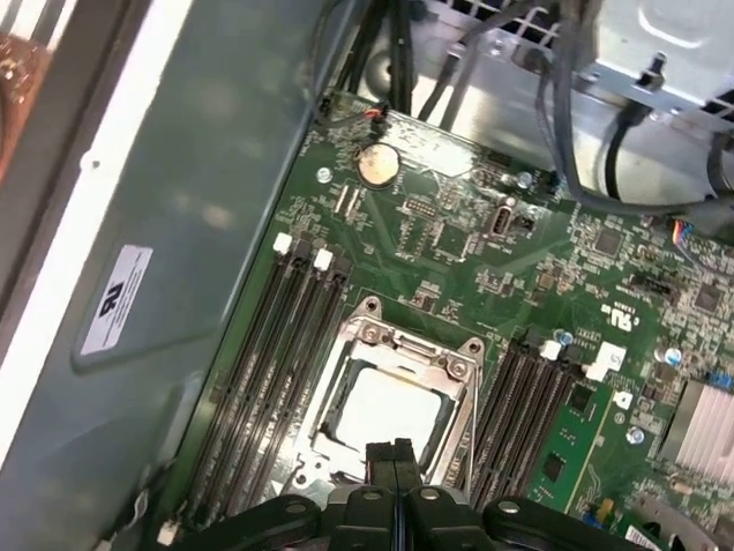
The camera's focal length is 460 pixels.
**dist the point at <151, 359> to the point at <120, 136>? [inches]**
Estimated: 3.9 in.

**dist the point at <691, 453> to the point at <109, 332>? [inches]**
Estimated: 10.1 in.

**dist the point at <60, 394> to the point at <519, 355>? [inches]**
Estimated: 7.4 in.

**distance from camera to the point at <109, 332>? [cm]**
The depth is 12.1 cm.

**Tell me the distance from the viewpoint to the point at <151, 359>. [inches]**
I'd say 6.2 in.

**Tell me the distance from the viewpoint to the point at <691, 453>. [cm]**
Roughly 21.9 cm from the viewpoint.

